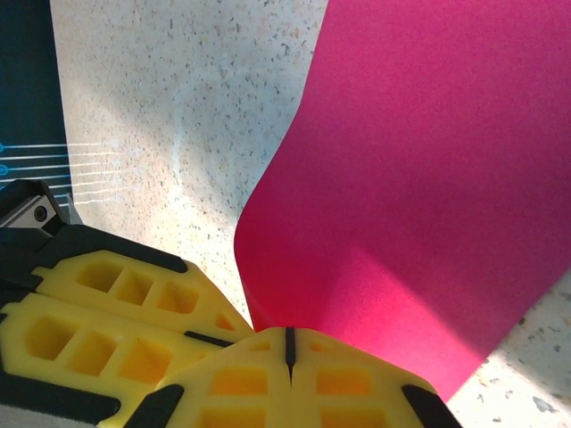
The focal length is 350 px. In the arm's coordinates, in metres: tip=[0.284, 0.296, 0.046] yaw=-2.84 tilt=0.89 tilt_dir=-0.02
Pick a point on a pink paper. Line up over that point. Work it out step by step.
Pink paper: at (403, 231)
Where the gripper would land: (378, 303)
Error right in the picture: about 0.008 m
Error up in the picture: about 0.027 m
Picture right, in the arm's axes = (cos(yaw), sin(yaw)) = (cos(-2.84), sin(-2.84)) = (-0.955, -0.297)
Picture up, in the arm's axes = (-sin(yaw), cos(yaw)) = (0.297, -0.955)
Move = error right * picture right + error up * picture up = 0.008 * (-0.955, -0.297) + 0.027 * (0.297, -0.955) = (0.000, -0.028) m
Target = tip + move = (0.284, 0.296) + (0.000, -0.028) = (0.284, 0.268) m
Length of the move = sqrt(0.000^2 + (-0.028)^2) = 0.028 m
Lined up already (within 0.02 m)? 0.028 >= 0.02, so no
